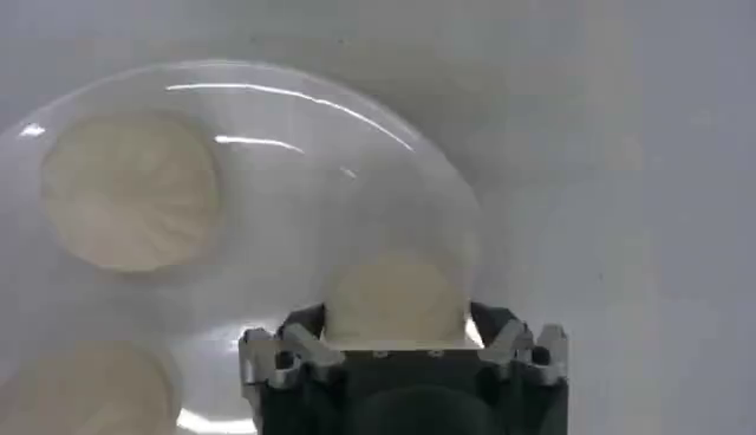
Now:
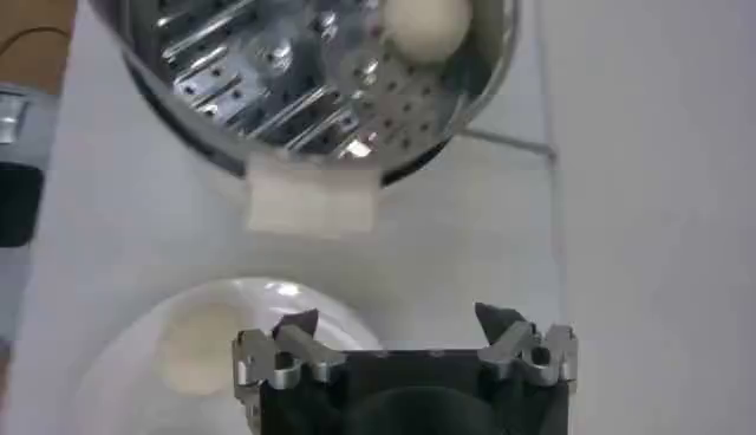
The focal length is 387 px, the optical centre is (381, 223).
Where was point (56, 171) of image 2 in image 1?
out of view
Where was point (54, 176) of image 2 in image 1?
out of view
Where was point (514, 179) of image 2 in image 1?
out of view
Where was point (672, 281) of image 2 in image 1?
out of view
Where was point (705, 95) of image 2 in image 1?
out of view
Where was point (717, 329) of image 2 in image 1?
out of view
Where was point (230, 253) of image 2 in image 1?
[218, 27]
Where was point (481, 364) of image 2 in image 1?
on the gripper
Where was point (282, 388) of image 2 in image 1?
on the gripper
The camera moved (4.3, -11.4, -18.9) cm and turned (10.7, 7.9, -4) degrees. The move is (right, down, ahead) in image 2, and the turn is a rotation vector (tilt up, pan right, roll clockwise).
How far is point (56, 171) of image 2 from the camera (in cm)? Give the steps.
Same point in image 1: out of view, so can't triangulate
Estimated depth: about 38.9 cm
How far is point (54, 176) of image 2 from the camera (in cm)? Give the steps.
Same point in image 1: out of view, so can't triangulate
Estimated depth: about 38.8 cm
